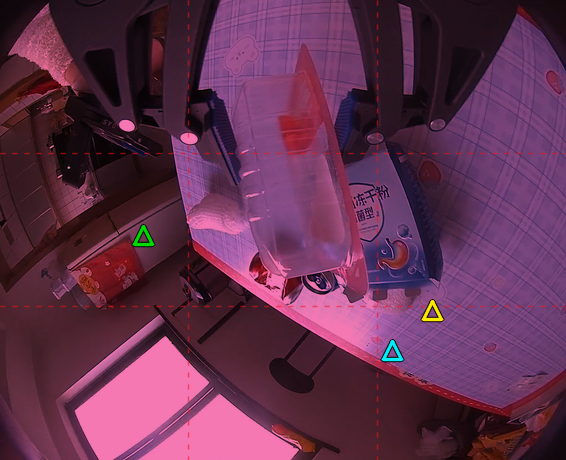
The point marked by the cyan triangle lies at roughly 33.3 cm from the camera.
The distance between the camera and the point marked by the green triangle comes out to 143.8 cm.
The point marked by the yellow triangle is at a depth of 24.3 cm.
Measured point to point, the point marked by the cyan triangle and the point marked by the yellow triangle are 14.5 cm apart.
